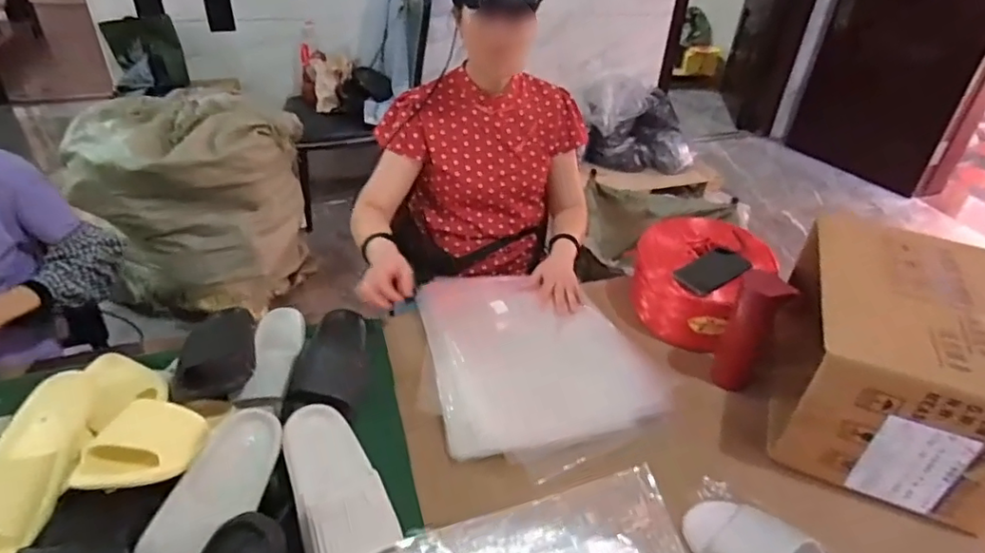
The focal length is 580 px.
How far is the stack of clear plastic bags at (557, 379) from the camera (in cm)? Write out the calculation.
Edge pixels: (436, 386), (667, 386)
Real size: about 40.0 cm
Size in the image = 667 - 436 = 231 px
Depth = focal length * real size / size in the image = 580 * 40.0 / 231 = 100.4 cm
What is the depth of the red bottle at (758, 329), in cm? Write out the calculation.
Edge pixels: (775, 274), (715, 385)
Real size: about 20.8 cm
Size in the image = sqrt((775 - 715)^2 + (385 - 274)^2) = 126 px
Depth = focal length * real size / size in the image = 580 * 20.8 / 126 = 95.7 cm
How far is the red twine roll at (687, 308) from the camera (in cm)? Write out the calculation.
Edge pixels: (632, 274), (778, 273)
Real size: about 28.4 cm
Size in the image = sqrt((778 - 632)^2 + (274 - 273)^2) = 146 px
Depth = focal length * real size / size in the image = 580 * 28.4 / 146 = 112.8 cm
